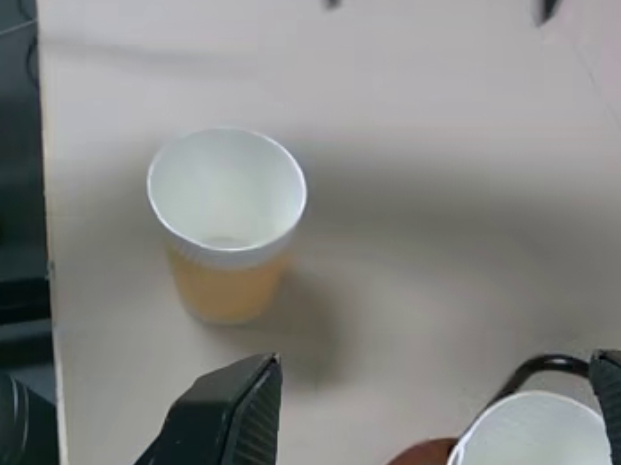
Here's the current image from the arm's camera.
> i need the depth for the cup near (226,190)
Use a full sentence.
From where the picture was taken, the cup near (226,190) is about 0.372 m away.
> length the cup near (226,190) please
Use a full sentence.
A ruler laid along the cup near (226,190) would read about 0.100 m.
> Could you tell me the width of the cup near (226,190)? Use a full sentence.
The width across the cup near (226,190) works out to 0.068 m.
